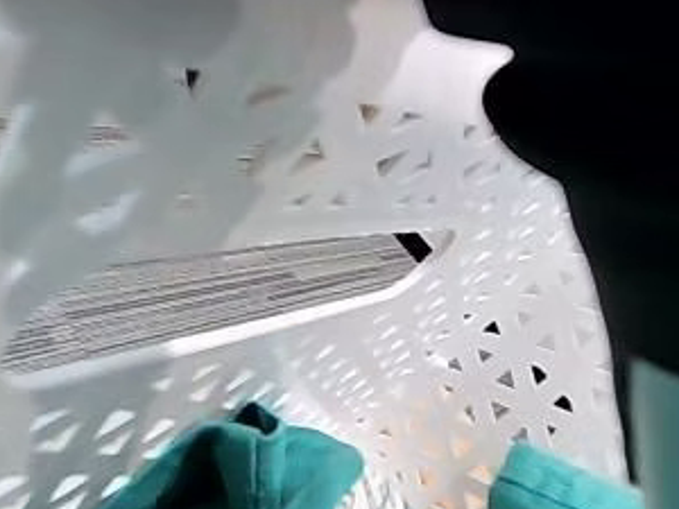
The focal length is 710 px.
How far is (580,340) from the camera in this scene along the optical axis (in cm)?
24.3

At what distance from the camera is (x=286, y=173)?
97 millimetres

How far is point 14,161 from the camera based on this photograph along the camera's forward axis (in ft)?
0.20

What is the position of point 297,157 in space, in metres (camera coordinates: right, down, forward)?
(-0.006, -0.013, 0.096)

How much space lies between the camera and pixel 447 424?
25.3 cm

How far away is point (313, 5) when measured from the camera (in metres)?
0.07

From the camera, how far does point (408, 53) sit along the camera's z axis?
9.4cm

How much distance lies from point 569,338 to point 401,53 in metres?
0.17

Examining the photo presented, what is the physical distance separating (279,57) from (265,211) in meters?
0.03

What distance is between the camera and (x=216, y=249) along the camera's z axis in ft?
0.32

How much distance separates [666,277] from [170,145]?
48mm

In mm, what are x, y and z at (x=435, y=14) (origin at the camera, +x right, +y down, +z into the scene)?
(10, -25, 73)

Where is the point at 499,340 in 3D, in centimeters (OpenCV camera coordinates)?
(5.4, 2.9, 24.9)

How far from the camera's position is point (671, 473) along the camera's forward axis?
0.07 m

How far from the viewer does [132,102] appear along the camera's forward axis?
2.66 inches

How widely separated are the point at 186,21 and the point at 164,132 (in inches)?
0.46
